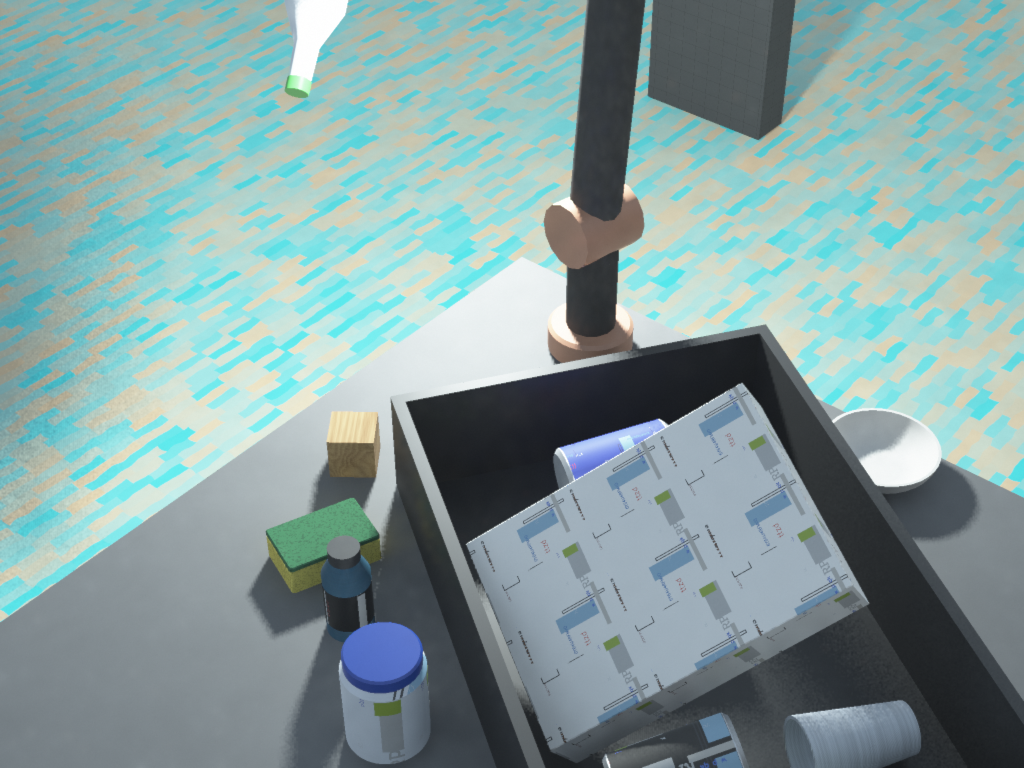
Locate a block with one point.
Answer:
(353, 444)

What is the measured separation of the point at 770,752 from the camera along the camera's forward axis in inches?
55.79

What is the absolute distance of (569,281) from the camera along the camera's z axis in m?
1.79

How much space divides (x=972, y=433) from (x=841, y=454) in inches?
46.98

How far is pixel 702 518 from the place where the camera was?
54.32 inches

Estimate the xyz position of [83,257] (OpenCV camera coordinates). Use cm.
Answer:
(-79.8, -23.6, 303.9)

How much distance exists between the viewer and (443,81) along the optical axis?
354.1 cm

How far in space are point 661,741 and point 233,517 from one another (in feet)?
1.77

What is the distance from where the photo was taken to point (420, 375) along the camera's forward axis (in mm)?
1820

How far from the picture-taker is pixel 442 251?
304.9cm

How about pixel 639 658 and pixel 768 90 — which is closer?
pixel 639 658

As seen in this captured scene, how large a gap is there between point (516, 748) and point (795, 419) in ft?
1.65

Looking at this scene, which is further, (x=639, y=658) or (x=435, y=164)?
(x=435, y=164)

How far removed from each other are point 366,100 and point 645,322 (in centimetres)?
173.7

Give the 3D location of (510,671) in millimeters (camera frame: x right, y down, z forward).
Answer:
(-1, 262, 1488)

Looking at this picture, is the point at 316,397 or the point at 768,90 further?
the point at 768,90

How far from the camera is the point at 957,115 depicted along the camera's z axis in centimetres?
342.1

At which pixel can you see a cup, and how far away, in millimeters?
[852, 736], 1356 millimeters

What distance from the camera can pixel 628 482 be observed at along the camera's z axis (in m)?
1.42
